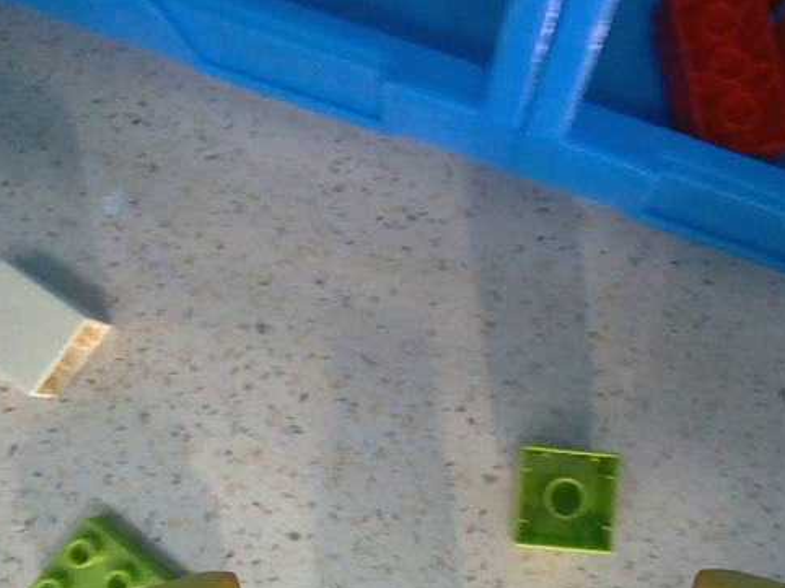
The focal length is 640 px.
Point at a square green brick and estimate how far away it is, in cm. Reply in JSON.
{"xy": [567, 497], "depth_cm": 20.5}
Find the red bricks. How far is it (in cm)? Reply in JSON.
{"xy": [772, 52], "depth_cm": 21.3}
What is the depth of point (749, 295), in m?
0.232
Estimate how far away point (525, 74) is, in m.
0.168
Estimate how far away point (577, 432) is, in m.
0.227
